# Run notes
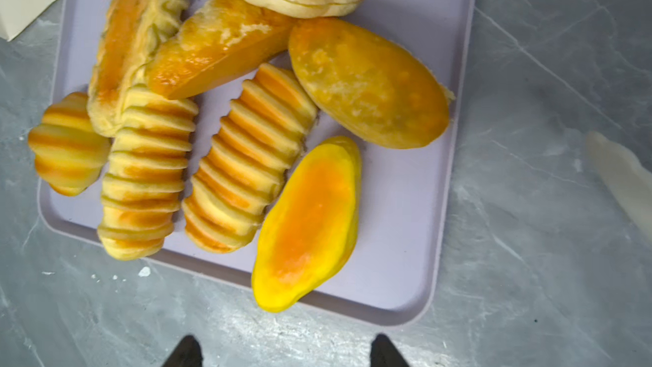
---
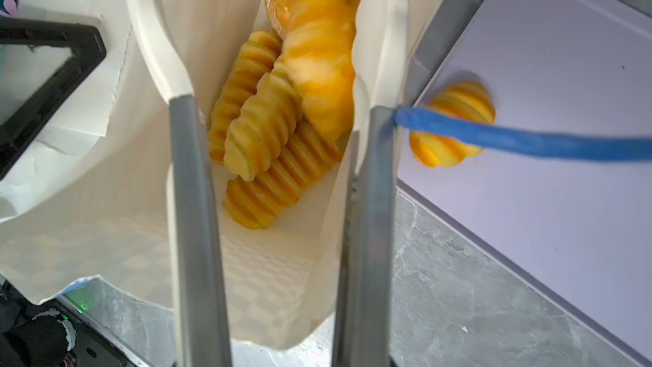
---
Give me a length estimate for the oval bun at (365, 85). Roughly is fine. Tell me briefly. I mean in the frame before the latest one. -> Looks like 11 centimeters.
